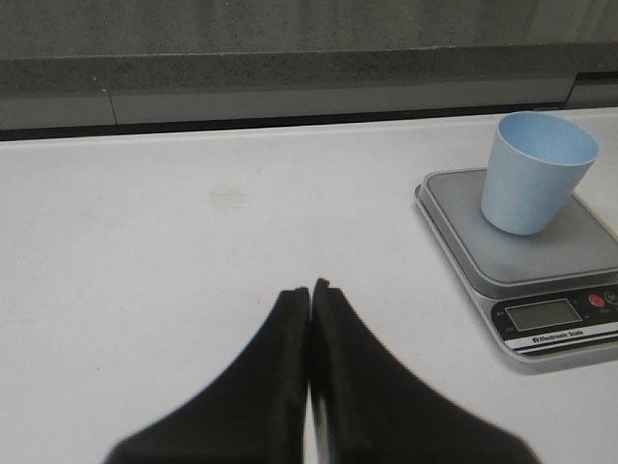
How distant is the scale located at x=579, y=262 from the cup located at x=533, y=171?
0.095 m
Compute the real length of the cup located at x=533, y=171.
0.101 m
Estimate depth: the scale located at x=579, y=262.
0.388 m
